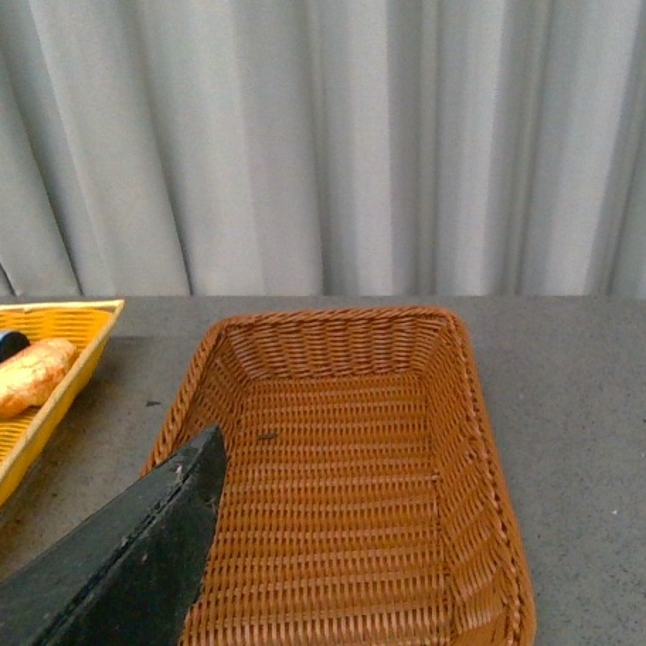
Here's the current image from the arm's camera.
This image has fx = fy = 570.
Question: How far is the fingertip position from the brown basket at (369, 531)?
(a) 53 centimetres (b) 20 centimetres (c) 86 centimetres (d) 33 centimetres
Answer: d

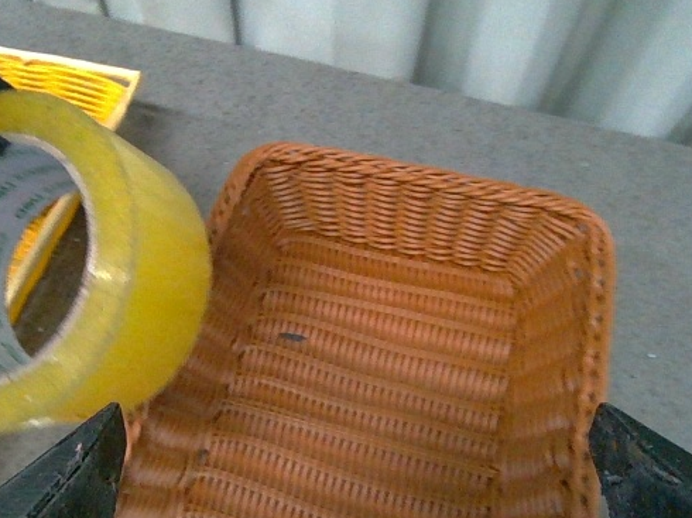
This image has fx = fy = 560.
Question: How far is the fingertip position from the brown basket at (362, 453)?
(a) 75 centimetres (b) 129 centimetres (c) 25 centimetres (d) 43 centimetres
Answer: c

